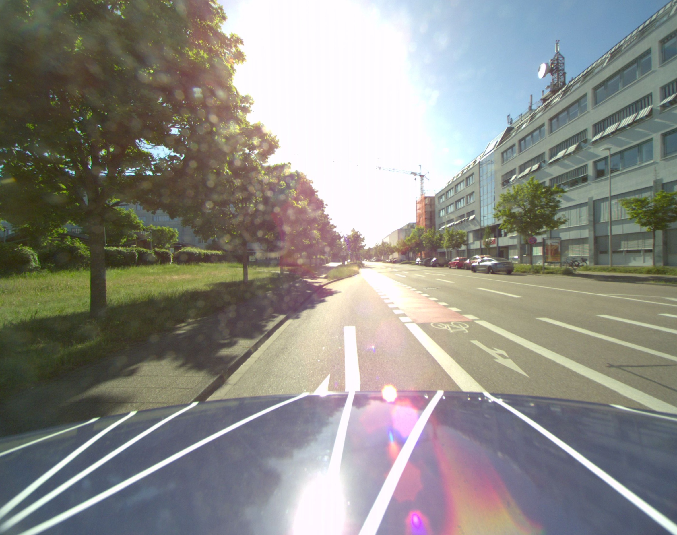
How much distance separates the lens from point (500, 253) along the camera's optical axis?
40.0 metres

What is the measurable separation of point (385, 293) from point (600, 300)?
758cm

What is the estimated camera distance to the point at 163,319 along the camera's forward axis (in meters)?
7.06

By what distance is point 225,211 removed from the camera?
14615 millimetres

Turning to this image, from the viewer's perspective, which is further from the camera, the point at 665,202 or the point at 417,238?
the point at 417,238

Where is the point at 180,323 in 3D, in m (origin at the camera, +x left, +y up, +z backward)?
(3.83, -1.36, -6.62)

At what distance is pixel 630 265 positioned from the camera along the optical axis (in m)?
21.0

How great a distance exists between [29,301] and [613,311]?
19.6m

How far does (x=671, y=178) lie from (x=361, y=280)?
23850mm

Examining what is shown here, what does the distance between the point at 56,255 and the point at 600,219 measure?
46397 mm

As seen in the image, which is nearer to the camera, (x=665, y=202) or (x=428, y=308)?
(x=428, y=308)

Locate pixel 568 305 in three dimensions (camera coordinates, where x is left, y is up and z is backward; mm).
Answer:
(-7262, -1193, -7867)

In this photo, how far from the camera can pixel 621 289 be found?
11184 millimetres

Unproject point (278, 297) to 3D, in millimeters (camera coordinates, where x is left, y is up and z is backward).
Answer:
(2480, -1238, -11208)

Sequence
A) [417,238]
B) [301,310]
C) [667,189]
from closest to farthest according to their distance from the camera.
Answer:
[301,310] < [667,189] < [417,238]

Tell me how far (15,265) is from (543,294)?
1181 inches

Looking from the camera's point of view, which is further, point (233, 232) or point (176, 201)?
point (233, 232)

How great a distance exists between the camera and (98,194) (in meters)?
5.92

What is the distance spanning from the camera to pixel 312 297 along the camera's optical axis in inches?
474

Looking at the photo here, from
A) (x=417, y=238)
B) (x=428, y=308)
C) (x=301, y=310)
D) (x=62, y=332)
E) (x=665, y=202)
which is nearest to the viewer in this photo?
(x=62, y=332)

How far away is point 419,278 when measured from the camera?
19715 millimetres

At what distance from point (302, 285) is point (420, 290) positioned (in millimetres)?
6986

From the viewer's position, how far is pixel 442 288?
13.2 metres
